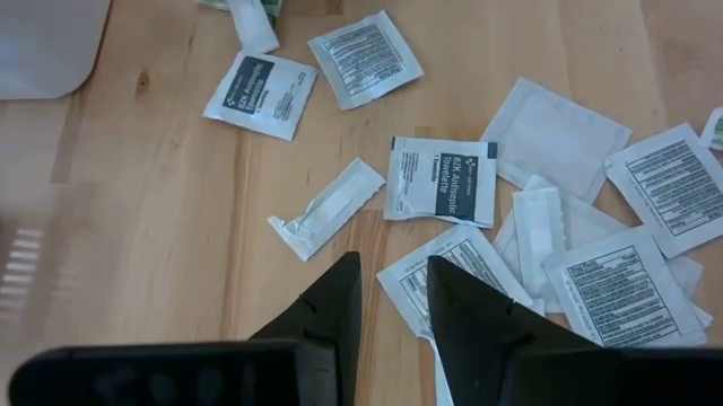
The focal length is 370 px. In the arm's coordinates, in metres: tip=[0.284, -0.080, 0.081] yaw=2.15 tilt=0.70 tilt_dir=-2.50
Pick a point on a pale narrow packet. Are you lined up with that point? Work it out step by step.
Pale narrow packet: pixel (307, 231)
Where the gripper would land, going straight down: (393, 297)
Error right in the picture ≈ -0.045 m
Error up in the picture ≈ 0.034 m
Picture right, in the arm's axes = (cos(yaw), sin(yaw)) = (cos(2.15), sin(2.15)) = (-0.547, 0.837)
Picture up, in the arm's axes = (-sin(yaw), cos(yaw)) = (-0.837, -0.547)
Move = error right · picture right + error up · picture up = -0.045 · (-0.547, 0.837) + 0.034 · (-0.837, -0.547) = (-0.004, -0.056) m
Target = tip + move = (0.284, -0.080) + (-0.004, -0.056) = (0.280, -0.136) m
Distance to move = √((-0.004)² + (-0.056)²) = 0.056 m
Lined up (within 0.02 m)? 0.056 ≥ 0.02, so no
